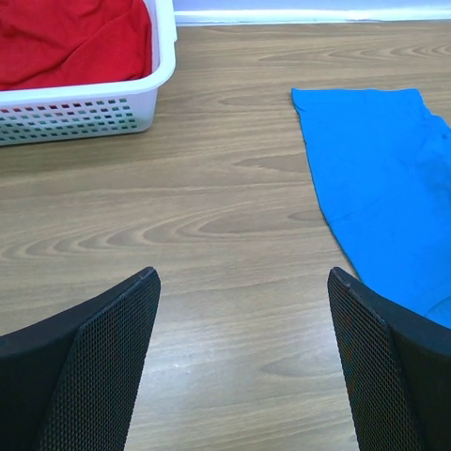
**Is the separation between the white lattice basket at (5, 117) and the tool tip below 100 mm?
a) Yes b) No**
b

**How much do the fingers need to go left or right to get in line with the cloth at (439, 211)?
a) right by 211 mm b) left by 211 mm**
a

**How far ahead of the fingertips, along the approach axis, is the cloth at (439, 211)?
a) 99 mm b) 198 mm**
b

